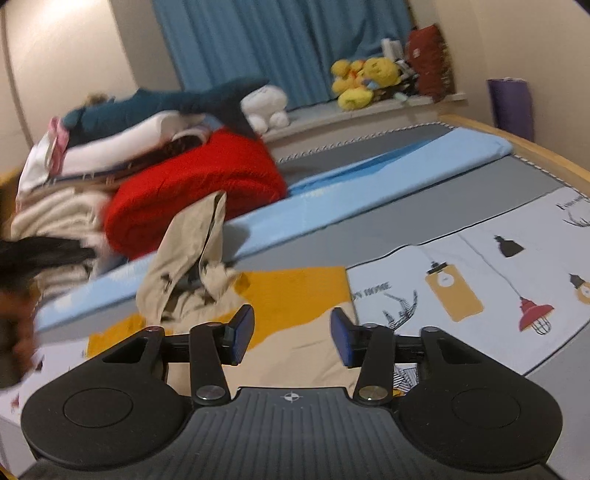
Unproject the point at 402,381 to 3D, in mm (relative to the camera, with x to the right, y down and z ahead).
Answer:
(136, 167, 295)

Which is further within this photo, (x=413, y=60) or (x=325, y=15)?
(x=325, y=15)

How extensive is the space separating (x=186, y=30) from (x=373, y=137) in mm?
1434

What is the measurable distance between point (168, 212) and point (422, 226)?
0.645 meters

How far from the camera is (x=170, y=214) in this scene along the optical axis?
0.714m

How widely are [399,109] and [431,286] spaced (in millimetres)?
1009

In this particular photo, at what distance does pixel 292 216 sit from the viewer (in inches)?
27.58

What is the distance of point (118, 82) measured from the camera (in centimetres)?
91.2

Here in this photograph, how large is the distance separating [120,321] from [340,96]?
1219mm

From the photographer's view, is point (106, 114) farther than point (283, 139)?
No

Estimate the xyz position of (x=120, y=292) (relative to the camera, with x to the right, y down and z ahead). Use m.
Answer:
(-0.493, 0.129, 0.668)

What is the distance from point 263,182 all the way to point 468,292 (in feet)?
1.850

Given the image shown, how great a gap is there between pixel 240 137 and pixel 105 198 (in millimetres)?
508

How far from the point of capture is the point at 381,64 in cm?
103.3

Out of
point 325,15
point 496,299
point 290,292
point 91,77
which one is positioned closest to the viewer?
point 496,299

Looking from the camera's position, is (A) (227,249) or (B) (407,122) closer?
(A) (227,249)

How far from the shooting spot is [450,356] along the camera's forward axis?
71 mm

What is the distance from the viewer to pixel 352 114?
109.9 cm

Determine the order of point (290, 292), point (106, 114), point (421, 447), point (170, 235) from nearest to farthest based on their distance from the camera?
point (421, 447) → point (290, 292) → point (170, 235) → point (106, 114)

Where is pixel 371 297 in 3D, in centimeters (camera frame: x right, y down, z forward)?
(12.9, 8.2, 43.1)

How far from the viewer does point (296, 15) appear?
1313mm

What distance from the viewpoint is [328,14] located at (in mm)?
1339

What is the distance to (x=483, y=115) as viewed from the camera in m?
0.957
